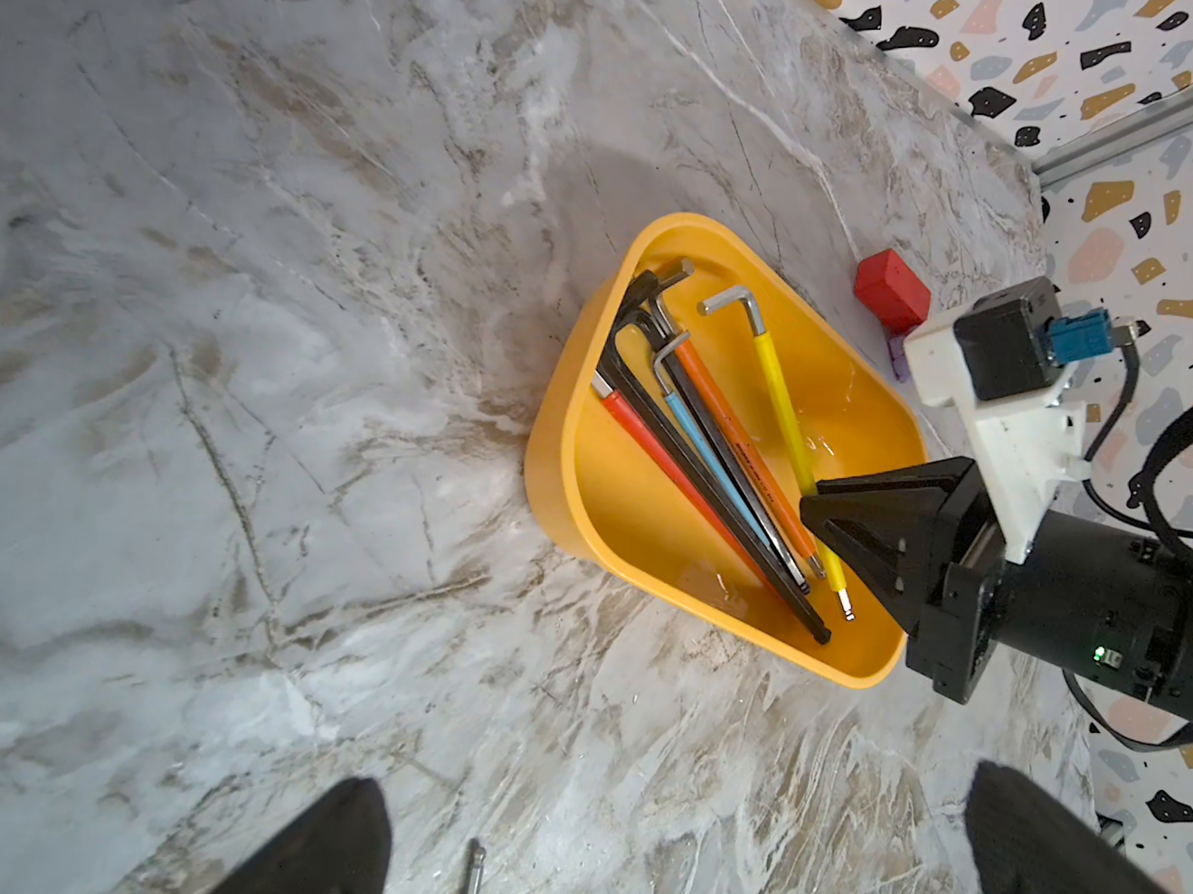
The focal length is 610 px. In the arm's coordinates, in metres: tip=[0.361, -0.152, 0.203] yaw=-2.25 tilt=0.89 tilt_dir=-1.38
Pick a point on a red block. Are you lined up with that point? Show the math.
Red block: pixel (891, 291)
Where the gripper would land if lowered straight down: (379, 663)
Gap right in the image ≈ 0.316 m
Gap up in the image ≈ 0.219 m
Image right, in the arm's axes = (cos(yaw), sin(yaw)) = (cos(-2.25), sin(-2.25)) = (-0.628, -0.778)
Image up, in the arm's axes = (-sin(yaw), cos(yaw)) = (0.778, -0.628)
Move = gap right * image right + gap up * image up = 0.316 * (-0.628, -0.778) + 0.219 * (0.778, -0.628) = (-0.028, -0.383) m
New position = tip + move = (0.361, -0.152) + (-0.028, -0.383) = (0.333, -0.535) m
Distance to move = sqrt((-0.028)^2 + (-0.383)^2) = 0.384 m
Lined up (within 0.02 m)? 0.384 >= 0.02, so no
